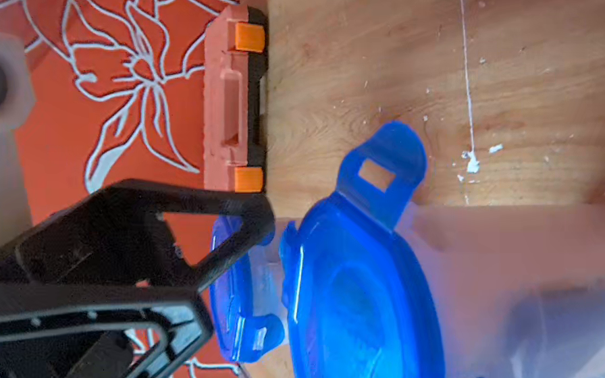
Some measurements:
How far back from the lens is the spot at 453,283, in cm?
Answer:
12.2 cm.
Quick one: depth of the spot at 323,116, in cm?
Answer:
49.5 cm.
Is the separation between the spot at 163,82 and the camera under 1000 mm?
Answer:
Yes.
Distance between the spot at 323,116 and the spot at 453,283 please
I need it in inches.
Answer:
15.2 in.
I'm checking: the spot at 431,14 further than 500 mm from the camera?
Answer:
No.
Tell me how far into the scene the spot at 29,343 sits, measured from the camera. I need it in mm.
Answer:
159 mm.
